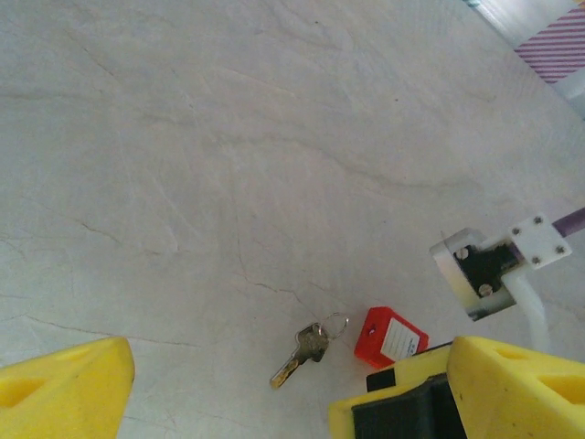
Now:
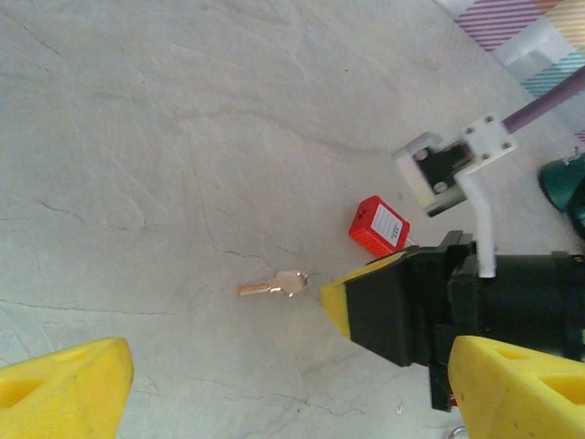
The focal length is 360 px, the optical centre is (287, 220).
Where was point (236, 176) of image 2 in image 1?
[274, 205]
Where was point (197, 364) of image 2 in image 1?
[217, 401]
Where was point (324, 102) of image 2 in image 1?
[370, 132]
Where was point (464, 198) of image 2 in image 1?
moved
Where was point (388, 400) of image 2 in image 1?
out of view
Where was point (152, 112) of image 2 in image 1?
[196, 136]
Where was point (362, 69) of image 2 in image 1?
[412, 98]
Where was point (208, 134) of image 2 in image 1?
[250, 161]
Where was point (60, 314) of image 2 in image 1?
[87, 337]
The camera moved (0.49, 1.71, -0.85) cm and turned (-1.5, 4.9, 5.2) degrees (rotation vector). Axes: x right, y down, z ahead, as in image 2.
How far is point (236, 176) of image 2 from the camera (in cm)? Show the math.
Same point in image 1: (274, 205)
Lens distortion: small
Corrected for the turn = (274, 205) rotated by (1.5, -4.9, -5.2) degrees = (241, 198)
Parallax in y = 198 - 176 = 22 px
Pixels from centre = 198 - 220 = -22 px
Depth = (focal length * move down - pixels from centre * move ahead) / parallax = (360 * 1.71 - (-22) * (-0.85)) / 22 = (615.6 - 18.7) / 22 = 596.9 / 22 = 27.1 cm
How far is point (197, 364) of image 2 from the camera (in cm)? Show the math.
Same point in image 1: (217, 401)
Lens distortion: small
Corrected for the turn = (217, 401) rotated by (1.5, -4.9, -5.2) degrees = (202, 400)
Parallax in y = 400 - 364 = 36 px
Pixels from centre = 400 - 220 = 180 px
Depth = (focal length * move down - pixels from centre * move ahead) / parallax = (360 * 1.71 - 180 * (-0.85)) / 36 = (615.6 - (-153)) / 36 = 768.6 / 36 = 21.4 cm
